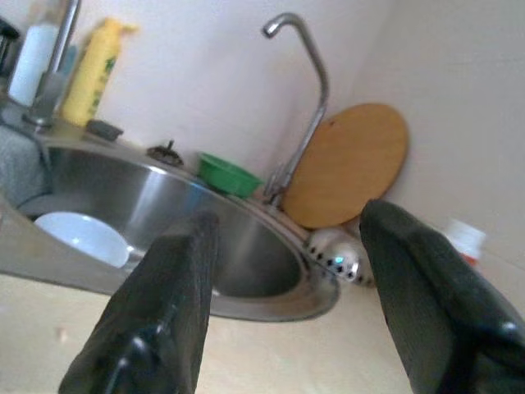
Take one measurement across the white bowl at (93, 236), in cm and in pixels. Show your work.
Physical size ~ 13.2 cm
Endpoints: (47, 214), (128, 254)
Size in pixels = sqrt((128 - 47)**2 + (254 - 214)**2) = 90 px
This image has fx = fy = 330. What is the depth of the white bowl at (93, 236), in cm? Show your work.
Depth = focal length * physical size / size in pixels = 330 * 13.2 / 90 = 48.4 cm
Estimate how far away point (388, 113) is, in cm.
65.6
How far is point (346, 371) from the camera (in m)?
0.22
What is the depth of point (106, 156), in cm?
52.6
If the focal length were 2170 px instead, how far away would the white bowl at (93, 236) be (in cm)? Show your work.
Depth = focal length * physical size / size in pixels = 2170 * 13.2 / 90 = 318.3 cm
